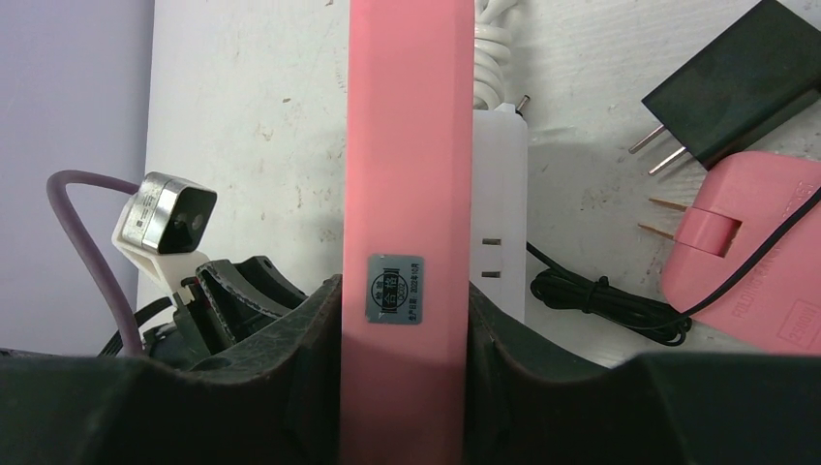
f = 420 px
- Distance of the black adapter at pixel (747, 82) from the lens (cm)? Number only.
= 14.1
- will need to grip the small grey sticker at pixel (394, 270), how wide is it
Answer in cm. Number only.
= 1.2
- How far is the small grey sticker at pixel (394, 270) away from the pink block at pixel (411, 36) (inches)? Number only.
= 2.1
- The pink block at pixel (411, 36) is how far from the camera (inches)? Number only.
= 3.7
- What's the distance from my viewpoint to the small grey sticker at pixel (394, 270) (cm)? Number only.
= 9.6
